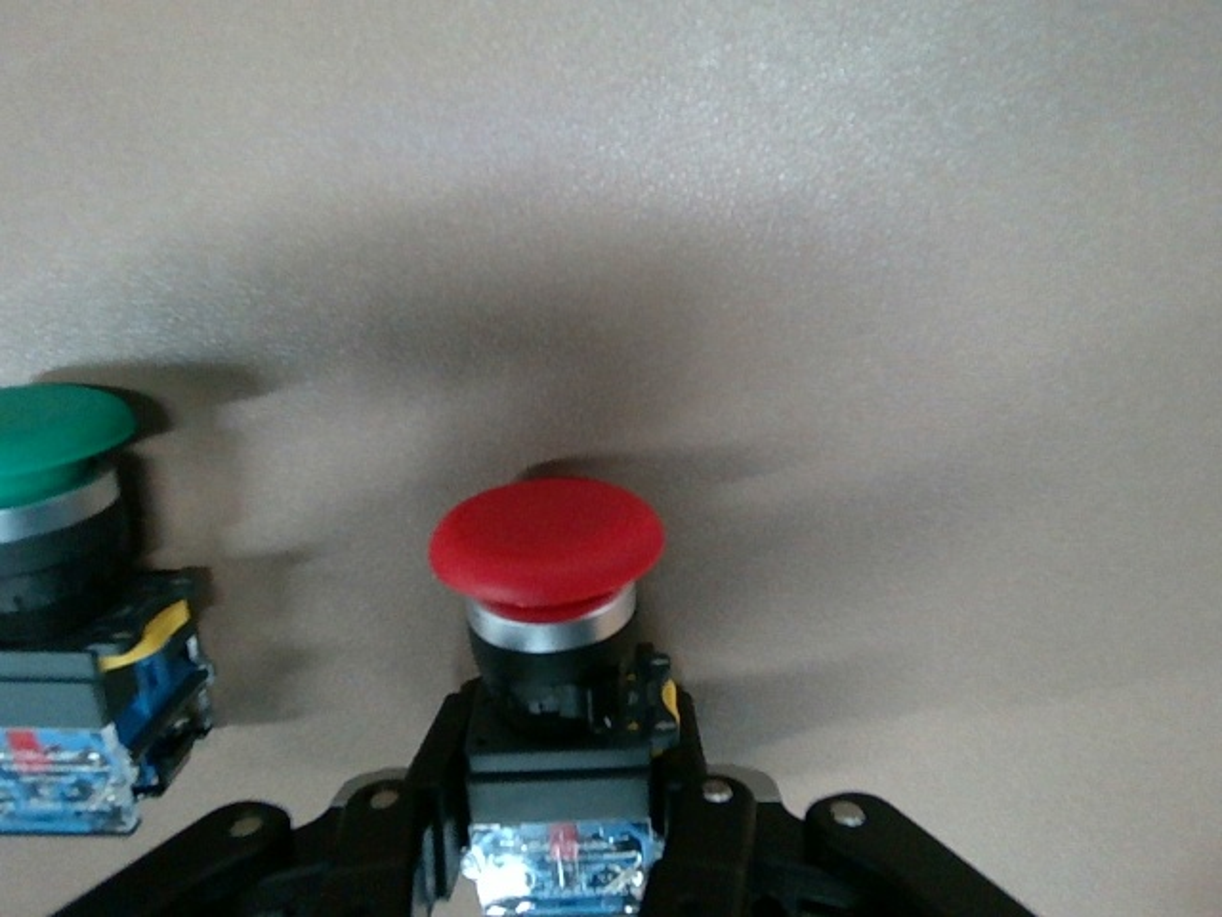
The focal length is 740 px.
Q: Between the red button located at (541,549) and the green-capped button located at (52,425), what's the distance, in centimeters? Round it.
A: I get 9 centimeters.
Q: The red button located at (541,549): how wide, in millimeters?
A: 39 millimeters
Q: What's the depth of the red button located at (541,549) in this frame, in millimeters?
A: Estimated at 122 millimeters.
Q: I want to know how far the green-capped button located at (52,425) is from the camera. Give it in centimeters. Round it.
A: The green-capped button located at (52,425) sits about 12 centimeters away.
